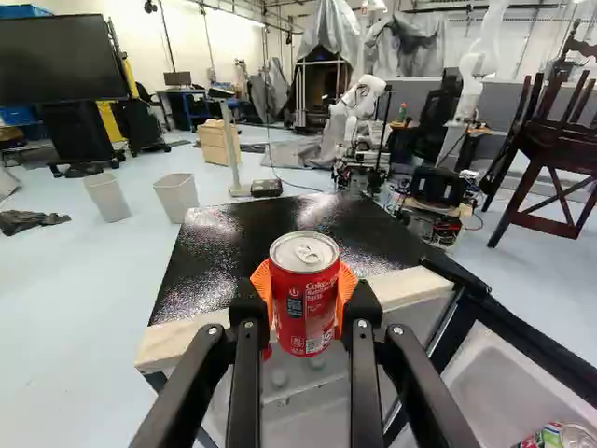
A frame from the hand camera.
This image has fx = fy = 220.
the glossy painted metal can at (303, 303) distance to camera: 6.8in
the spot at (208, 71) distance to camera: 253.1in
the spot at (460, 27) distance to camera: 223.4in
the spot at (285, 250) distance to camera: 7.0in
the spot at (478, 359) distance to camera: 12.1in
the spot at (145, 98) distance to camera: 210.5in
